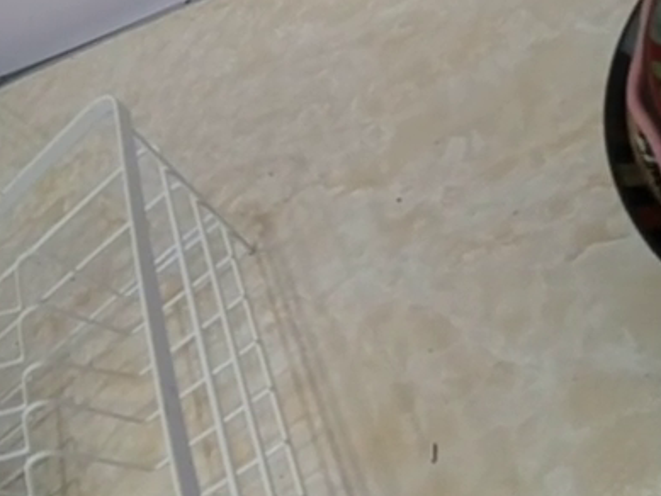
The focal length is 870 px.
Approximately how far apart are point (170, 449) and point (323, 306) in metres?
0.17

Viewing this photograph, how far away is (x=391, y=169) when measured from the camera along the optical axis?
449 millimetres

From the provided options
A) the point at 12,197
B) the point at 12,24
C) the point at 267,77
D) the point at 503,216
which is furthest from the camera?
the point at 12,24

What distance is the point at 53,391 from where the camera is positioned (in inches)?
21.65

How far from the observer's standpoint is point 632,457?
11.71 inches

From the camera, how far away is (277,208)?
1.619 ft

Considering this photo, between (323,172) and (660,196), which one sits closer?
(660,196)

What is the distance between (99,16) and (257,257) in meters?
0.44

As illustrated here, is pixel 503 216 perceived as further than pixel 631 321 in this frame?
Yes

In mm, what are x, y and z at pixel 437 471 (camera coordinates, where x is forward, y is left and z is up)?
(346, -43, -91)

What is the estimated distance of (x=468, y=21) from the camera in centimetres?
46.8

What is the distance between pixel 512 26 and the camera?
0.44 meters

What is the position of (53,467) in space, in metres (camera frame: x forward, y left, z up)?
(0.509, 0.168, -0.135)

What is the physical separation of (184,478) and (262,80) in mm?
356

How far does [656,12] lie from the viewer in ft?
0.98

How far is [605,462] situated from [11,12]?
2.471 feet

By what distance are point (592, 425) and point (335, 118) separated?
0.826 feet

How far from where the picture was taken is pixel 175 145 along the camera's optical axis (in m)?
0.60

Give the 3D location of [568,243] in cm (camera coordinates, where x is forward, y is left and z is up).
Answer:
(35.8, -10.0, 0.1)

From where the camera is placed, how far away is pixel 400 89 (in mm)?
476

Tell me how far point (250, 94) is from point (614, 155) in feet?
1.02

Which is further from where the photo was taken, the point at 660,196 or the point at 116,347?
the point at 116,347

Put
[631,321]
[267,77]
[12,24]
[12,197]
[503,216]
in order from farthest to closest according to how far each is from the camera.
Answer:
[12,24] → [267,77] → [12,197] → [503,216] → [631,321]
